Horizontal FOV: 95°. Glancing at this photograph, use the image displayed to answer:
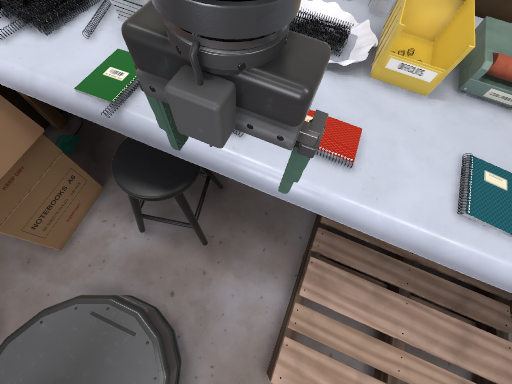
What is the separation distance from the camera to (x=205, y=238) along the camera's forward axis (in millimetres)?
1090

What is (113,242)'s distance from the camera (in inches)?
43.26

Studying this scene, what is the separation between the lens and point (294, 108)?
4.86 inches

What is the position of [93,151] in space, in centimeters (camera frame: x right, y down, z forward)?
(-89.1, -22.2, 129.3)

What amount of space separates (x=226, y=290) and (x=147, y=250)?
1.349ft

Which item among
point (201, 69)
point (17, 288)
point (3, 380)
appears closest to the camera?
point (201, 69)

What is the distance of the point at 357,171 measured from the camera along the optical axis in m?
0.461

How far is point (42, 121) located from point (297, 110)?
171.2 centimetres

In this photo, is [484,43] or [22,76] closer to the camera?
[22,76]

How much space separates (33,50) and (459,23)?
98.1 cm

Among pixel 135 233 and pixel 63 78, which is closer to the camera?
pixel 63 78

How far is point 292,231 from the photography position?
1189 millimetres

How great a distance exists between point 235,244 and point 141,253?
1.422ft

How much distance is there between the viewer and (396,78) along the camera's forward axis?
1.831ft

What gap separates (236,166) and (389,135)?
0.336 metres

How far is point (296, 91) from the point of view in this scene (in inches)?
4.57

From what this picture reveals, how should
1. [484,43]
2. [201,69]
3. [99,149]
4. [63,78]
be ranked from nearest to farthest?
[201,69] → [63,78] → [484,43] → [99,149]

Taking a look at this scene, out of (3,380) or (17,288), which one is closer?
(3,380)

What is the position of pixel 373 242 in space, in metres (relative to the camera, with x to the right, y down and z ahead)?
(0.529, 0.227, 1.061)

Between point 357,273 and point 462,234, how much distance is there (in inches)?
29.95

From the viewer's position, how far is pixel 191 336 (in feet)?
3.171

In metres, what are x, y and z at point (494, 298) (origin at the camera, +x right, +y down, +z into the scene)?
(1.032, 0.461, 1.020)

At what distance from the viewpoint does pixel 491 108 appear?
0.569 metres
